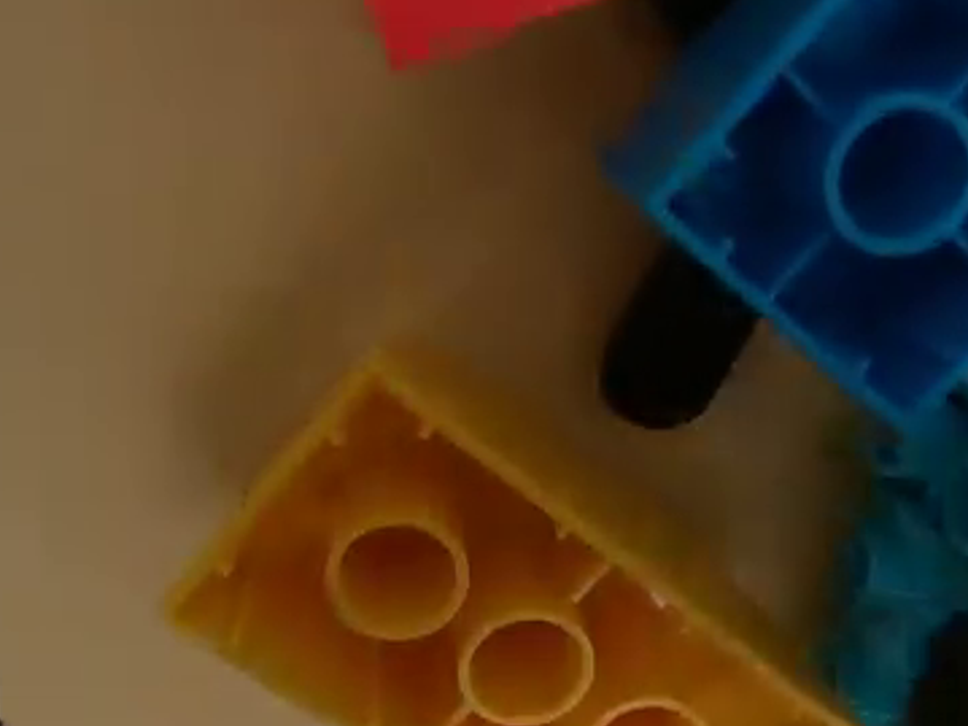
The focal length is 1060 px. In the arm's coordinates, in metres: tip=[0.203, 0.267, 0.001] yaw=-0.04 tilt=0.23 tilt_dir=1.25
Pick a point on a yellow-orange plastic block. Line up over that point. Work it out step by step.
Yellow-orange plastic block: pixel (532, 665)
Spot straight below the gripper: (449, 609)
Error right in the image ≈ 0.009 m
Error up in the image ≈ -0.010 m
Image right, in the arm's axes = (cos(yaw), sin(yaw)) = (cos(-0.04), sin(-0.04)) = (0.999, -0.040)
Image up, in the arm's axes = (-sin(yaw), cos(yaw)) = (0.040, 0.999)
Move = error right * image right + error up * image up = 0.009 * (0.999, -0.040) + (-0.010) * (0.040, 0.999) = (0.009, -0.010) m
Target = tip + move = (0.203, 0.267) + (0.009, -0.010) = (0.212, 0.257) m
Distance to move = sqrt(0.009^2 + (-0.010)^2) = 0.013 m
Lined up before the move (within 0.02 m)? 0.013 < 0.02, so yes
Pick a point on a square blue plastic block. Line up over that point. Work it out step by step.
Square blue plastic block: pixel (904, 176)
Spot straight below the gripper: (449, 609)
Error right in the image ≈ 0.041 m
Error up in the image ≈ 0.044 m
Image right, in the arm's axes = (cos(yaw), sin(yaw)) = (cos(-0.04), sin(-0.04)) = (0.999, -0.040)
Image up, in the arm's axes = (-sin(yaw), cos(yaw)) = (0.040, 0.999)
Move = error right * image right + error up * image up = 0.041 * (0.999, -0.040) + 0.044 * (0.040, 0.999) = (0.043, 0.042) m
Target = tip + move = (0.203, 0.267) + (0.043, 0.042) = (0.246, 0.309) m
Distance to move = sqrt(0.043^2 + 0.042^2) = 0.060 m
Lined up before the move (within 0.02 m)? 0.060 >= 0.02, so no
